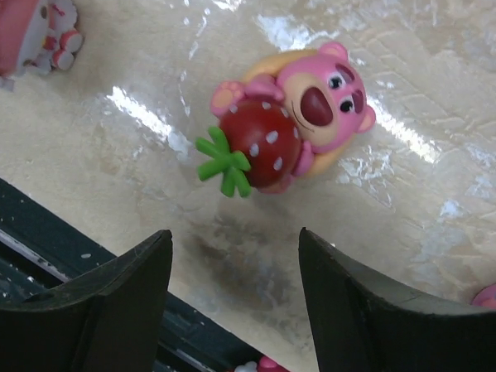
sideways offset of the strawberry at (253, 149) from fingertips: 6 millimeters to the right
L/R of the pink toy at (20, 33) w.r.t. gripper: left
sideways alignment to the pink bear at (318, 87): 29 millimeters to the right
